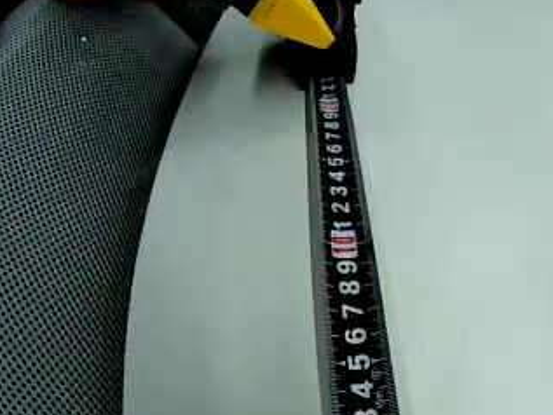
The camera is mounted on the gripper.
The depth of point (433, 398) is 11 cm.
From the camera's viewpoint, the closer of point (536, 264) and point (407, 37) is point (536, 264).
The distance separating point (531, 218) and point (407, 37) is roughly 19 cm.
The estimated distance from point (150, 323) to point (536, 264) is 18 cm.
The distance between the lens and point (102, 244) is 21 cm.
Looking through the camera, point (150, 323) is about 16 cm away.
In the real scene, point (102, 244) and point (433, 398) are separated by 19 cm, point to point.
The z-distance from the camera to point (61, 325) is 16 cm.
